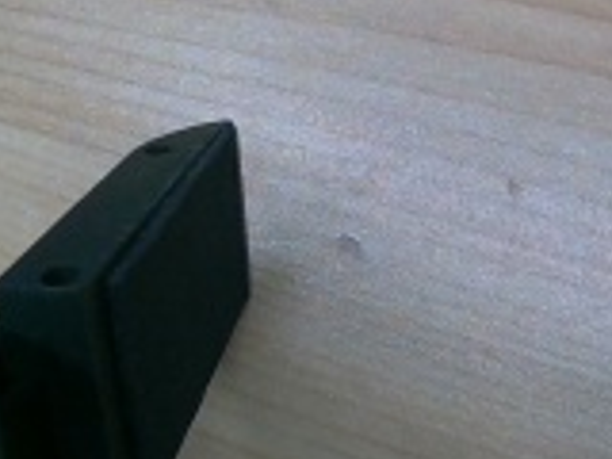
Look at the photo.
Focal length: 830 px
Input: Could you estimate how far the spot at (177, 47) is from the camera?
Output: 126 millimeters.
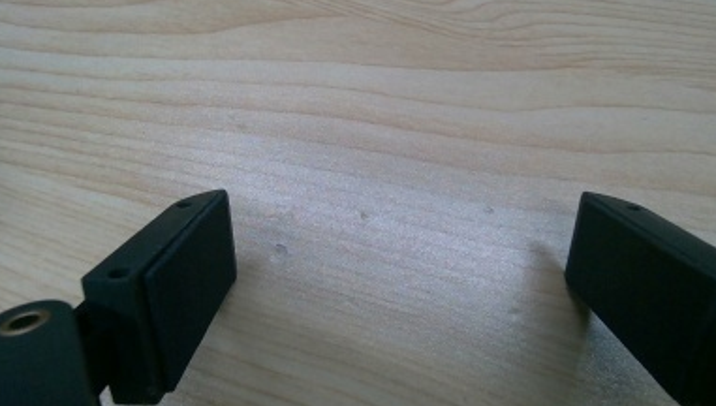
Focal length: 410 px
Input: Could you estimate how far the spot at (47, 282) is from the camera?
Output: 102 millimeters.
